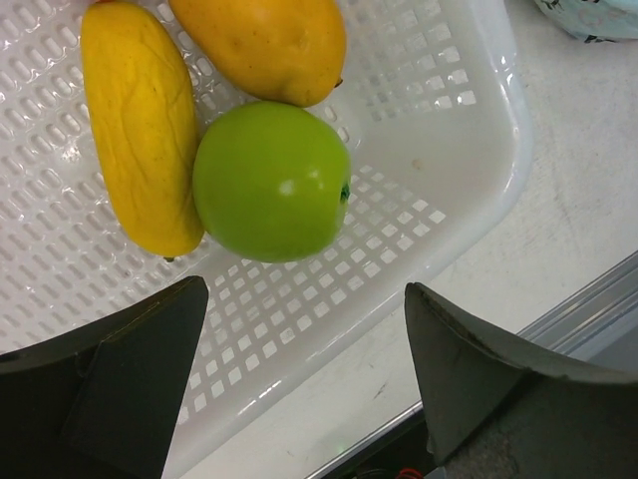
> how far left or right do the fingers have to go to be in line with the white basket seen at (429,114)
2.4 inches right.
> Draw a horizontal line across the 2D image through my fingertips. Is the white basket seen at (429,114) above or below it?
Above.
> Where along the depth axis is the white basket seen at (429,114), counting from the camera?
7.8 inches.
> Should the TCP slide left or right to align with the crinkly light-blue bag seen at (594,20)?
Right.
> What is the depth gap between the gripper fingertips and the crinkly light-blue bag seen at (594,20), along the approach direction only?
7.1 inches.
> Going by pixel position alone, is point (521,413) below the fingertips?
Yes.
